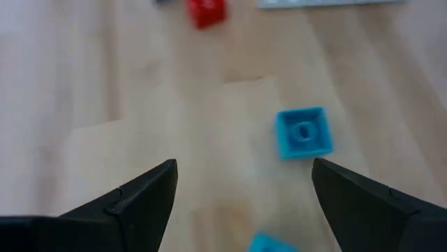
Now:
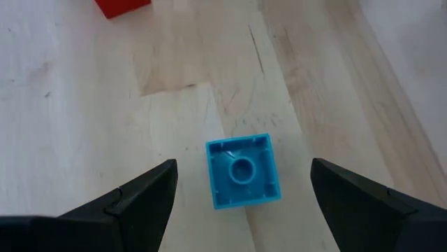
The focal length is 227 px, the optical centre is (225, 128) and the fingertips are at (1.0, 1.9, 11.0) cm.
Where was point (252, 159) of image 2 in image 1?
[310, 124]
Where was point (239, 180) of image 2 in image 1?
[301, 138]
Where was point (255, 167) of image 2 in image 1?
[314, 129]
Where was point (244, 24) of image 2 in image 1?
[298, 34]
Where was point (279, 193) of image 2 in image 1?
[331, 146]
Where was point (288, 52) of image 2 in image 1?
[332, 54]
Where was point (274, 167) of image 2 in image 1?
[327, 129]
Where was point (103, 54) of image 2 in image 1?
[195, 54]
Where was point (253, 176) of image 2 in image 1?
[312, 136]
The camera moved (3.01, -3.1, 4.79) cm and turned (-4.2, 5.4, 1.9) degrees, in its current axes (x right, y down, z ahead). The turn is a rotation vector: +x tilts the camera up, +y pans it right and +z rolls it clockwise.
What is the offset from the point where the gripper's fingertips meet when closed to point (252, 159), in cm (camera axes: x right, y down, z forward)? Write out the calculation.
In image 1: (310, 124)
Lens distortion: small
Without the rotation = (310, 124) rotated by (4.2, -5.4, -1.9) degrees = (286, 105)
Disparity in y = 105 − 159 = -54 px
Pixels from centre = 105 − 128 = -23 px
Depth = (focal length × move down − pixels from centre × move ahead) ÷ disparity = (227 × (-3.1) − (-23) × 4.79) ÷ (-54) = (-703.7 − (-110.17)) ÷ (-54) = -593.53 ÷ (-54) = 11.0 cm
Right of the camera = (x − centre x) × depth ÷ focal length = (252 − 225) × 11.0 ÷ 227 = 1.3 cm
Down from the camera = (y − centre y) × depth ÷ focal length = (159 − 128) × 11.0 ÷ 227 = 1.5 cm
Offset = (right, down, depth) − fingertips = (1.3, 1.5, 11.0) − (1.0, 1.9, 11.0) = (0.3, -0.4, 0.0) cm
Is that point where the fingertips would close? yes
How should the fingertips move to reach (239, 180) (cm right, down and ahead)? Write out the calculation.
In image 1: (301, 138)
Lens distortion: small
Without the rotation = (301, 138) rotated by (4.2, -5.4, -1.9) degrees = (278, 119)
Disparity in y = 119 − 180 = -61 px
Pixels from centre = 119 − 128 = -9 px
Depth = (focal length × move down − pixels from centre × move ahead) ÷ disparity = (227 × (-3.1) − (-9) × 4.79) ÷ (-61) = (-703.7 − (-43.11)) ÷ (-61) = -660.59 ÷ (-61) = 10.8 cm
Right of the camera = (x − centre x) × depth ÷ focal length = (239 − 225) × 10.8 ÷ 227 = 0.7 cm
Down from the camera = (y − centre y) × depth ÷ focal length = (180 − 128) × 10.8 ÷ 227 = 2.5 cm
Offset = (right, down, depth) − fingertips = (0.7, 2.5, 10.8) − (1.0, 1.9, 11.0) = (-0.3, 0.6, -0.2) cm
Is that point where the fingertips would close? yes
